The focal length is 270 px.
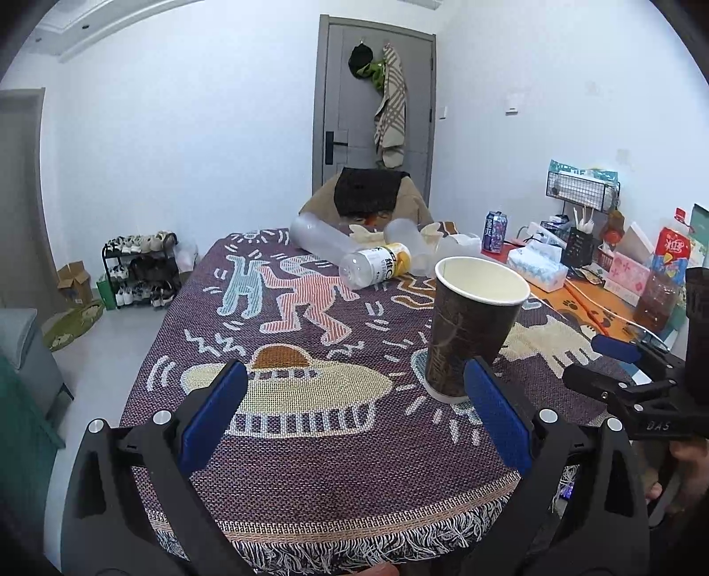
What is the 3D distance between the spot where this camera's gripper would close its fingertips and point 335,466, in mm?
132

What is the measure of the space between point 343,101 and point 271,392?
188.1 centimetres

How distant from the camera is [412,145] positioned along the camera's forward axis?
1803 mm

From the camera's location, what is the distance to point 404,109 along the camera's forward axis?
1.583 m

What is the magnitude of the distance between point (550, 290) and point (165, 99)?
2.287m

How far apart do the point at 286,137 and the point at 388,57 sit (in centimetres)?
92.5

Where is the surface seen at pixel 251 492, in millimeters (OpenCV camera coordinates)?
(-82, 166, 158)

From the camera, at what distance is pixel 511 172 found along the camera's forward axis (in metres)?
1.140

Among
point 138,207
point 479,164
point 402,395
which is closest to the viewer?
point 402,395

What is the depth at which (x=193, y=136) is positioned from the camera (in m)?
1.410

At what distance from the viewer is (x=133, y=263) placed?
1.492 meters

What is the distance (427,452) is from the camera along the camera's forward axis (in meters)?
0.202

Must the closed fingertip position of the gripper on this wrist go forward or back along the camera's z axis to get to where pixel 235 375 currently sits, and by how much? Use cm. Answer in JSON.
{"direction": "back", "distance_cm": 3.1}

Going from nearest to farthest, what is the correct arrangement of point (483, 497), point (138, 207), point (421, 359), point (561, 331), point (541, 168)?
point (483, 497) → point (421, 359) → point (561, 331) → point (541, 168) → point (138, 207)

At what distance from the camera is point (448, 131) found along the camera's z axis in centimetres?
160.1

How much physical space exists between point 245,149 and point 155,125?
2.471ft

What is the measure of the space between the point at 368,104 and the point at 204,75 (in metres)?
1.186

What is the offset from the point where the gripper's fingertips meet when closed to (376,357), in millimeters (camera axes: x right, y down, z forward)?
(27, 53, 186)

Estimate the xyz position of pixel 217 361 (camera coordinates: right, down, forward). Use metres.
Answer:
(-0.165, 0.093, 0.289)

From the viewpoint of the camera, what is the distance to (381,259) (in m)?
0.461

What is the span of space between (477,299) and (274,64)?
197.2 centimetres

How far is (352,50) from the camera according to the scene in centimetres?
137.8

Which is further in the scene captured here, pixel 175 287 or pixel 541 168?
pixel 175 287

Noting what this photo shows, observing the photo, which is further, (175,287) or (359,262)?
(175,287)

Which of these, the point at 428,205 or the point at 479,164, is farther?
the point at 428,205

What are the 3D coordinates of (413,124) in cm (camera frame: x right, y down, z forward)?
(42.9, -117.0, 172.9)

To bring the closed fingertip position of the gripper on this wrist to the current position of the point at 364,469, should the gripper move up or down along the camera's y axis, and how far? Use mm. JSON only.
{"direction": "down", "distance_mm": 119}
